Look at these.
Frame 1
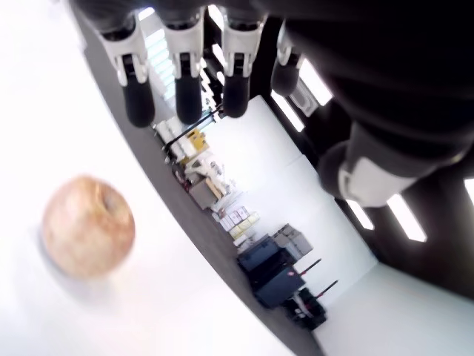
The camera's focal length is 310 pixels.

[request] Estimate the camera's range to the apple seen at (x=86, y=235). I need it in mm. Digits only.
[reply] 192
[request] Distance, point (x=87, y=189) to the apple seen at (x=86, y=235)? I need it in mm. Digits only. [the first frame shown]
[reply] 36
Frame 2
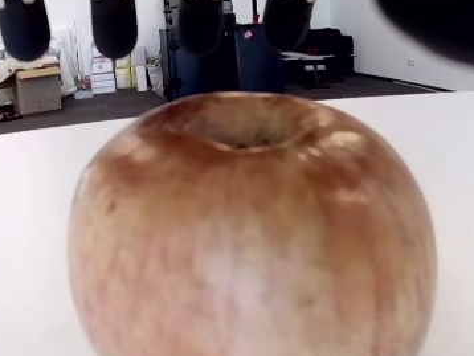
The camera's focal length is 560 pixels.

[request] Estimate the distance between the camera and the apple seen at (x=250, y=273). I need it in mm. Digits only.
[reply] 84
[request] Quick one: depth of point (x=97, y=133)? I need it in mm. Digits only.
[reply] 485
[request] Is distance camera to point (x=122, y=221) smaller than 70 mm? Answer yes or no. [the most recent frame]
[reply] no
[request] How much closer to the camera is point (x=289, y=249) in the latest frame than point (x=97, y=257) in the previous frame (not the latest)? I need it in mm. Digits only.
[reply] 109
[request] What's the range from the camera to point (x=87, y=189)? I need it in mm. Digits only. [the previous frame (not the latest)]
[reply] 208
